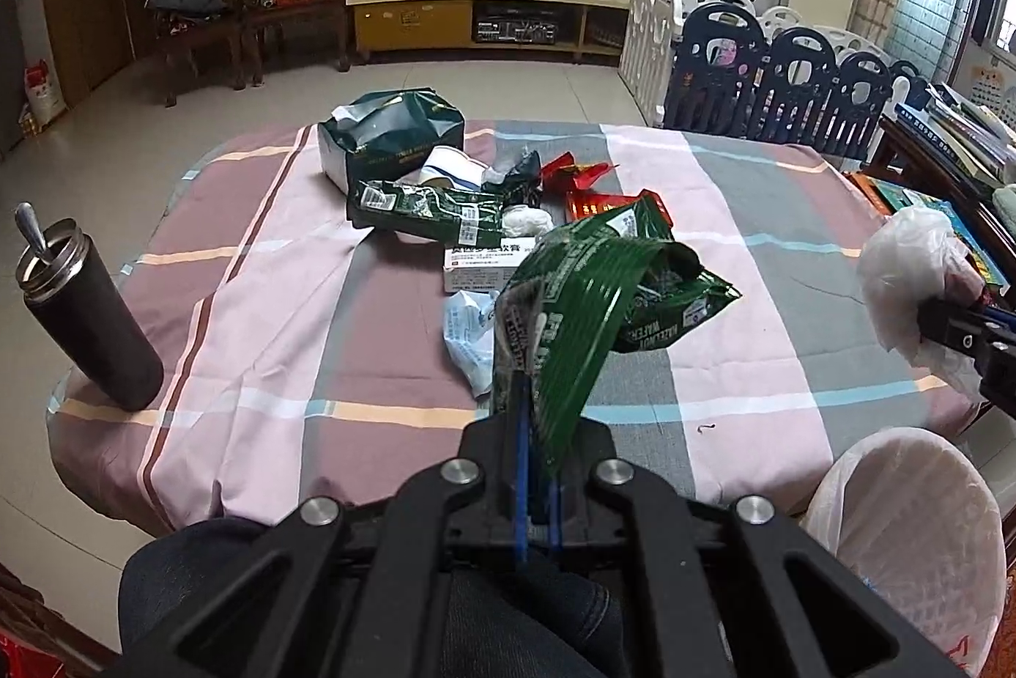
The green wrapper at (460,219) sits 39.3 cm from the camera.
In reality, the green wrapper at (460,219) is 4.6 cm wide.
